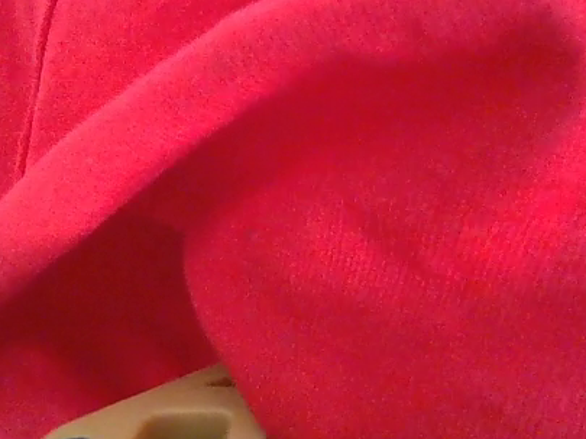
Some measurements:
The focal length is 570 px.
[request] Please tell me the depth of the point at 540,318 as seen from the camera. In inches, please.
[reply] About 2.2 in from the camera.
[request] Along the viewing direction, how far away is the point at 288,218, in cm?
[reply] Looks like 6.5 cm.
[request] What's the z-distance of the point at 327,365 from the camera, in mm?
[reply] Its depth is about 64 mm.
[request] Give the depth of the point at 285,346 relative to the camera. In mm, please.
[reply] That's 66 mm.
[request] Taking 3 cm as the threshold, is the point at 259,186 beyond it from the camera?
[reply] yes
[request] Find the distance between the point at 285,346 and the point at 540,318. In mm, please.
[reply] Just about 27 mm.
